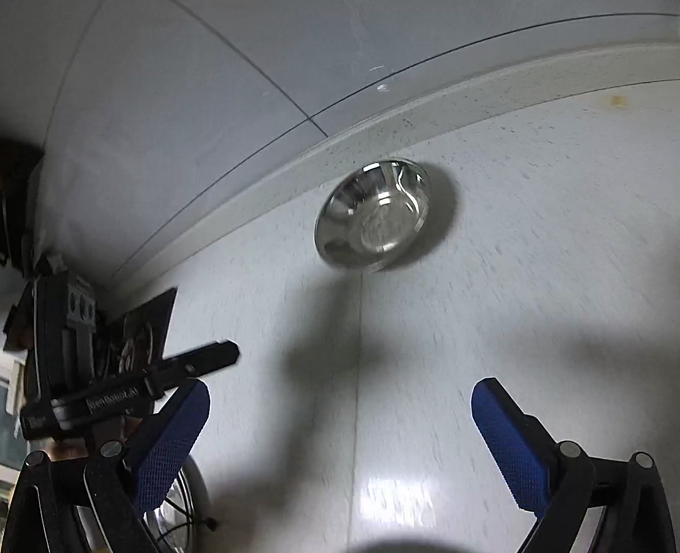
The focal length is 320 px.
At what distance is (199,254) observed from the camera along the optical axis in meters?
0.573

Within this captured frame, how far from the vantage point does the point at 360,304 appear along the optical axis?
0.288 m

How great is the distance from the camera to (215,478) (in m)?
0.318

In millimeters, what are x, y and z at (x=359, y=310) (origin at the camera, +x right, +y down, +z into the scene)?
(18, 31, 287)

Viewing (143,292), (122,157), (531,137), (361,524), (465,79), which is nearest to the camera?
(361,524)

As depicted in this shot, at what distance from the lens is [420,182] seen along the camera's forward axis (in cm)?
27.5

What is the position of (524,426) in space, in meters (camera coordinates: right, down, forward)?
(0.053, 0.042, 0.072)

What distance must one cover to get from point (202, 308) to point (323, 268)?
0.839ft

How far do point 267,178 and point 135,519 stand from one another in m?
0.442

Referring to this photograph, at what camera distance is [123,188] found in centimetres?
45.9

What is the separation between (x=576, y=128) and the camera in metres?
0.209

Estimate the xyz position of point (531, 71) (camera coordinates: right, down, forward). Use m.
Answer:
(0.200, -0.219, 0.239)

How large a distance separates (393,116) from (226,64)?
0.199 metres

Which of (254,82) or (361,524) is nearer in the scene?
(361,524)

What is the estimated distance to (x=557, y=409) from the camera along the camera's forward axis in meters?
0.156

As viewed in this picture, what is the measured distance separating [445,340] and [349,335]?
0.295 feet

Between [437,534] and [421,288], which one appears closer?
[437,534]

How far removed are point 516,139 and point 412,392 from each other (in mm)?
245

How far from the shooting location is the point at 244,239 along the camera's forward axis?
471mm

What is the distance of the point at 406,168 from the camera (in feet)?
0.934

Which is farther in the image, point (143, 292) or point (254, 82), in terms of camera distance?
point (143, 292)

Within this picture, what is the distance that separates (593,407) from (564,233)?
12.6 cm

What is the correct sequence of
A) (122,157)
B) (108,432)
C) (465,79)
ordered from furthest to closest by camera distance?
(122,157), (465,79), (108,432)
